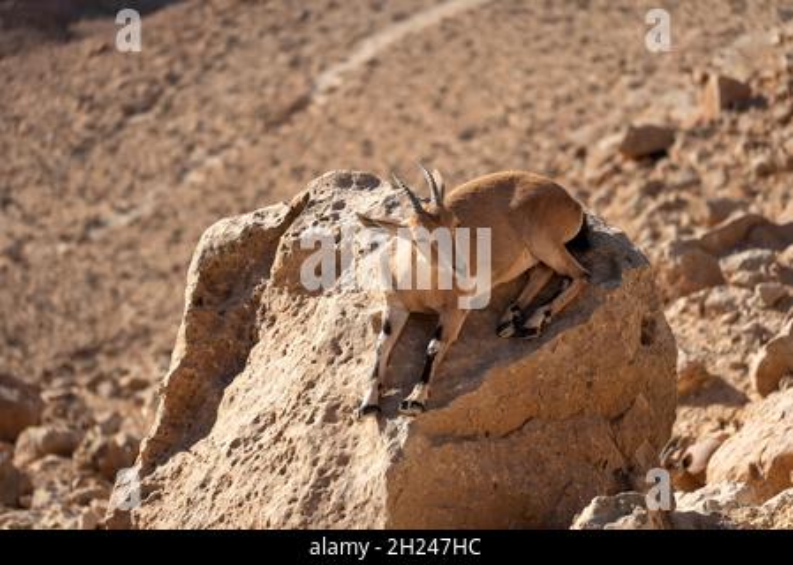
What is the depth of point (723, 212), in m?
15.008
